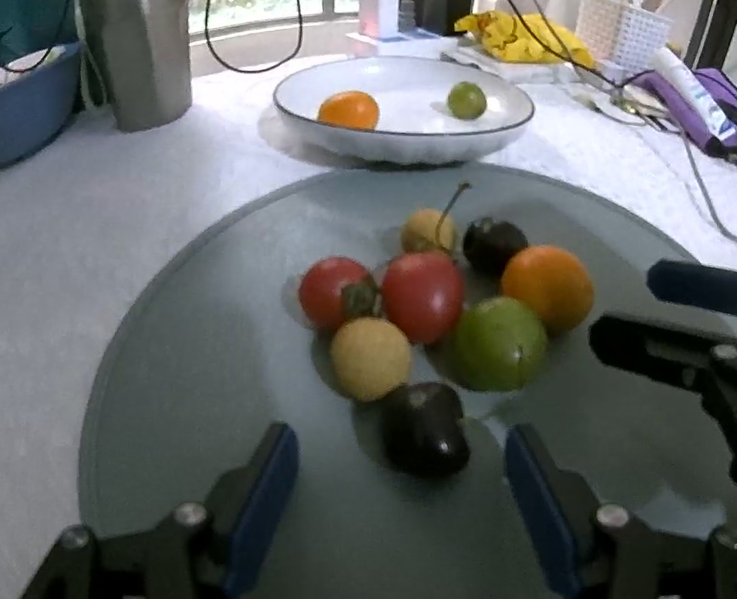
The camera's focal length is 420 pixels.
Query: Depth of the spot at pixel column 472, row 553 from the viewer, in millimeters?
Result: The spot at pixel column 472, row 553 sits about 103 mm away.
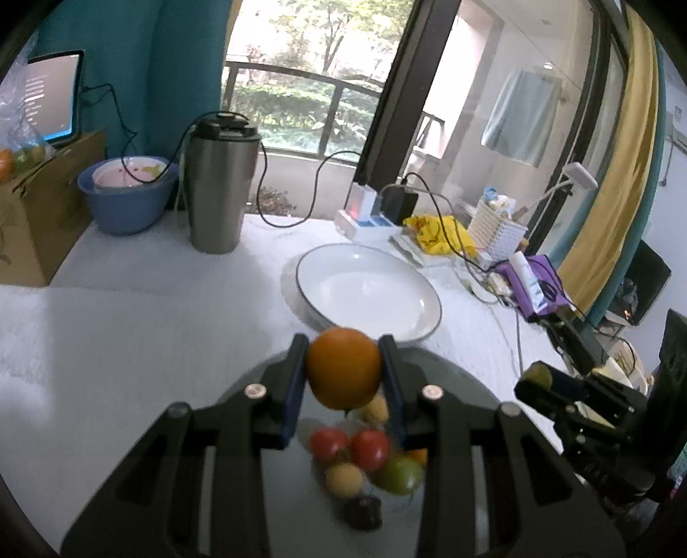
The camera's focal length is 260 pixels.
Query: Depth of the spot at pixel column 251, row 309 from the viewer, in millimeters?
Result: The spot at pixel column 251, row 309 sits about 262 mm away.
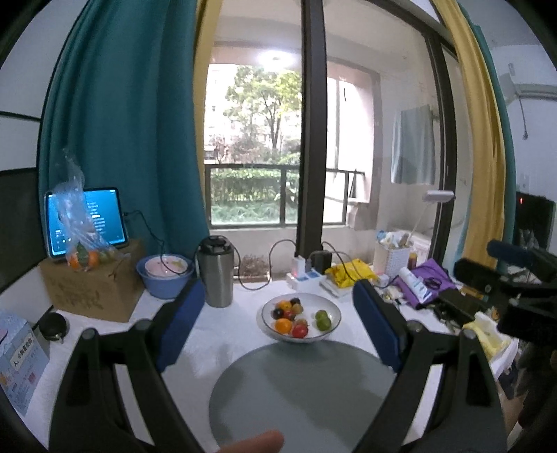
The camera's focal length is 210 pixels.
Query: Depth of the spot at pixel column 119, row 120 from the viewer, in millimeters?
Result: The spot at pixel column 119, row 120 sits about 433 mm away.
